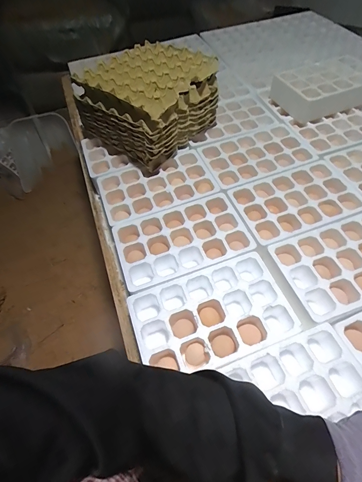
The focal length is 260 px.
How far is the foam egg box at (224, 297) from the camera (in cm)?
53.3
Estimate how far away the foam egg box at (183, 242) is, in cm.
63.1
